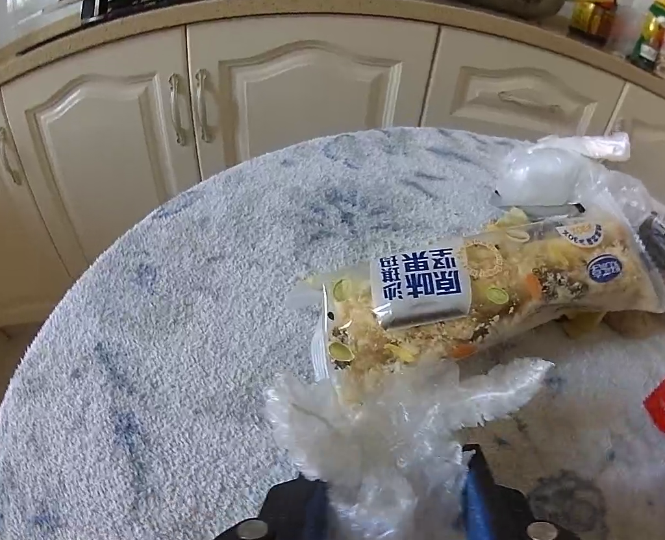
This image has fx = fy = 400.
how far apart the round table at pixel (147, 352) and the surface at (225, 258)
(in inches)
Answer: 2.7 inches.
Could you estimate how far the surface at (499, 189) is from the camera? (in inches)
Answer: 10.1 inches.
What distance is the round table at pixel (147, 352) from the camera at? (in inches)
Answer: 6.7 inches.
